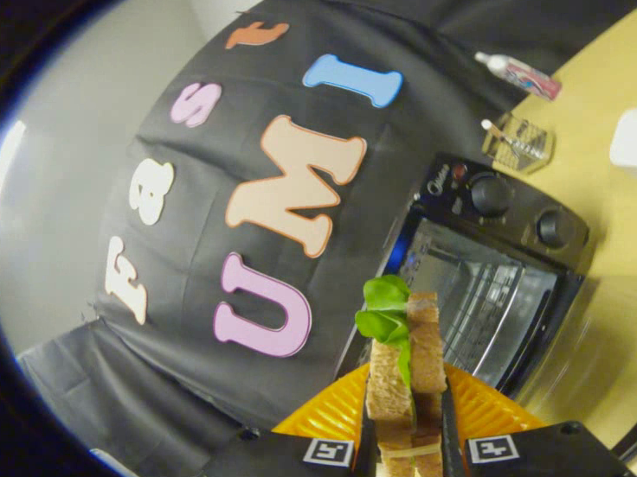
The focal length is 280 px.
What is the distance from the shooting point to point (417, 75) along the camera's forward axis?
2.338ft

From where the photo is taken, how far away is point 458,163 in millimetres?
210

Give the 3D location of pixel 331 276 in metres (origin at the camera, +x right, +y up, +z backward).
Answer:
(0.033, -0.116, -0.747)

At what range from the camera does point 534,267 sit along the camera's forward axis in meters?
0.214

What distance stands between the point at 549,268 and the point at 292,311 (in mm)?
668

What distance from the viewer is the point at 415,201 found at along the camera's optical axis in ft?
0.703

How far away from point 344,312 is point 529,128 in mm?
661

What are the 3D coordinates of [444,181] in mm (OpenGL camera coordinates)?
(100, 56, -211)

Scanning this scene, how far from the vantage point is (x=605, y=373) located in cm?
11.3

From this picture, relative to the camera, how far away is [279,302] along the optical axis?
77.6cm

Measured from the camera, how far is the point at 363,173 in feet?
2.420

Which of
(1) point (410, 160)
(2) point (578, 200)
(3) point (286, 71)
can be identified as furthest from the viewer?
(3) point (286, 71)

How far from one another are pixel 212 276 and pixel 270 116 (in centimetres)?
56.9

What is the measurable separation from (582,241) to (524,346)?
0.450ft

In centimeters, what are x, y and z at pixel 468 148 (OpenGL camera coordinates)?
(40.1, 30.4, -68.0)

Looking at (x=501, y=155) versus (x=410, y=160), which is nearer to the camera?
(x=501, y=155)

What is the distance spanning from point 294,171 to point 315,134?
13.6cm

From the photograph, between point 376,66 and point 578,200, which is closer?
point 578,200

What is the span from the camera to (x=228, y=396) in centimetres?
81.5

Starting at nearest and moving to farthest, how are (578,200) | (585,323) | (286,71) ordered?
(585,323)
(578,200)
(286,71)

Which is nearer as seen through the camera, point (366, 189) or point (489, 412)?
point (489, 412)

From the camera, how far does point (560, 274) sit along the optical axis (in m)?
0.197

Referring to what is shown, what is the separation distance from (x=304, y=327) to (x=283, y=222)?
0.332 m
